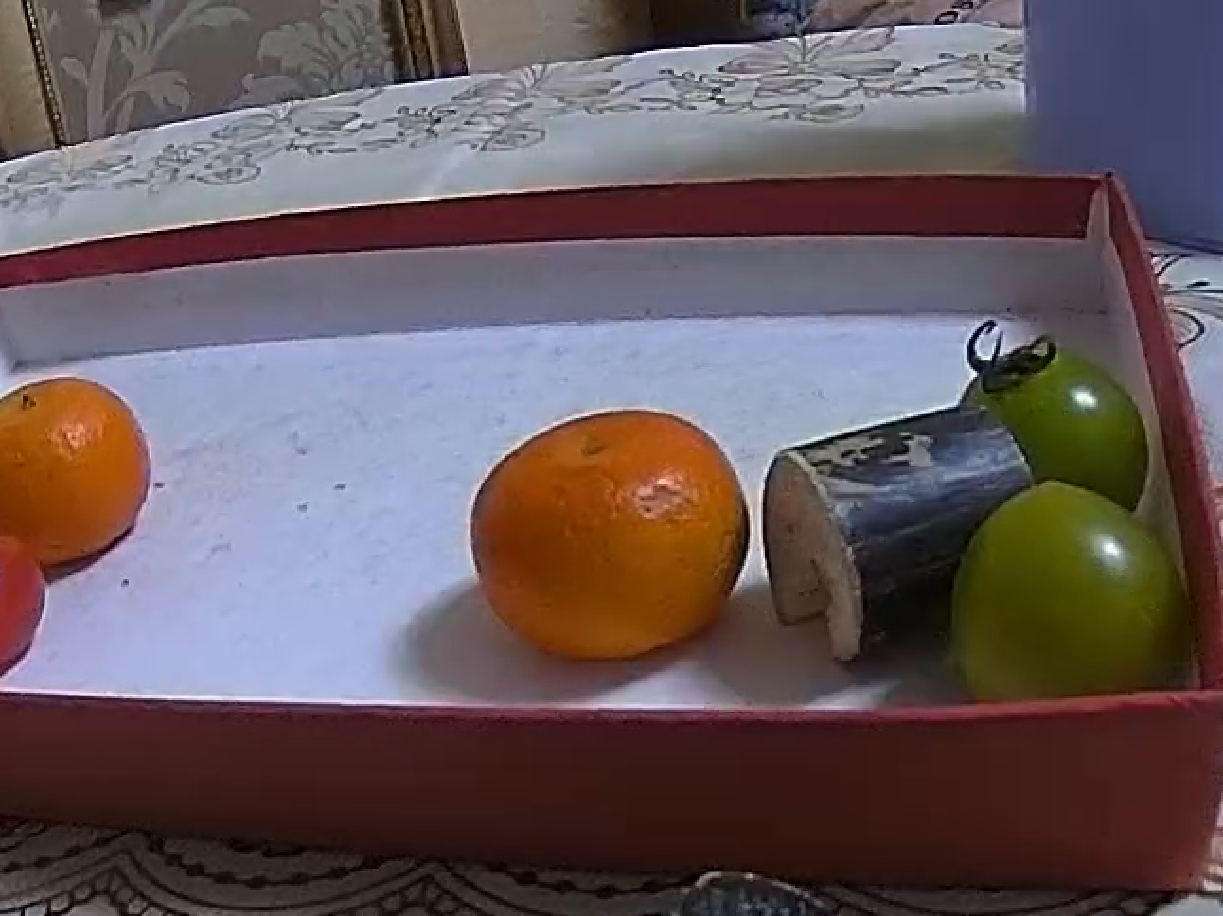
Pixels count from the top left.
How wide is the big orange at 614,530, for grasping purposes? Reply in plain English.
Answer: Roughly 0.043 m.
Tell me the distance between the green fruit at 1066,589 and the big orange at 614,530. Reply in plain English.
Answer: Just about 0.067 m.
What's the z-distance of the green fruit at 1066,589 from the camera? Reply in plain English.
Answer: 0.186 m or so.
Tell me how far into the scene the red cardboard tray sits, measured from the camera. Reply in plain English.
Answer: Depth: 0.241 m.
